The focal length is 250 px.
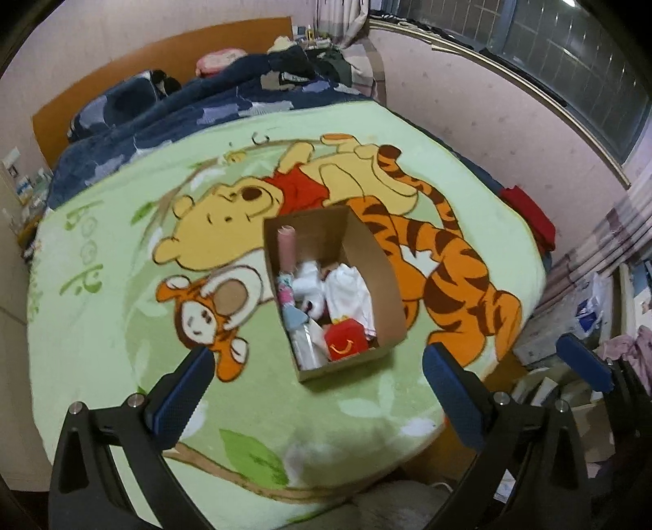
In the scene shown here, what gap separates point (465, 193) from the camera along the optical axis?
0.698 meters

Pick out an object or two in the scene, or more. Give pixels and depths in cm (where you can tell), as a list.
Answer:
- pink tube (287, 253): 41.0 cm
- clear bottle (306, 347)
- open cardboard box (381, 281): 36.9 cm
- green cartoon blanket (102, 326)

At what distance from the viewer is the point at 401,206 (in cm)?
63.6

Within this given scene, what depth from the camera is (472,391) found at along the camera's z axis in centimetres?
7.4

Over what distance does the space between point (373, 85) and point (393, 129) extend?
0.741 metres

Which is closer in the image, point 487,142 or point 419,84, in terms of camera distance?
point 487,142

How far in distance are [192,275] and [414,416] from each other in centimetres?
52.3

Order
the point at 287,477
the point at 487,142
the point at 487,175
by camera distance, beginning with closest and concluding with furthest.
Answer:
the point at 287,477 < the point at 487,175 < the point at 487,142

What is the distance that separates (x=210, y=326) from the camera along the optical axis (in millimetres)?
444

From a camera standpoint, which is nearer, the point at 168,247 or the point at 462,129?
the point at 168,247

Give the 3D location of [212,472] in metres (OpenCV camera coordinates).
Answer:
(-0.182, 0.341, 0.298)

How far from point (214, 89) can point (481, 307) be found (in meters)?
1.462

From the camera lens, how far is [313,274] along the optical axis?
453 mm

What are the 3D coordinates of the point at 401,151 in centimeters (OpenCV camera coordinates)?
(29.2, -43.3, 78.7)

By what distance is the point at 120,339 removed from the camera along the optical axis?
0.397 meters

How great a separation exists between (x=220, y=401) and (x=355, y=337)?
260mm

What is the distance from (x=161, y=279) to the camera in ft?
1.582

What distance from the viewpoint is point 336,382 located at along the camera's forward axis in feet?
1.329
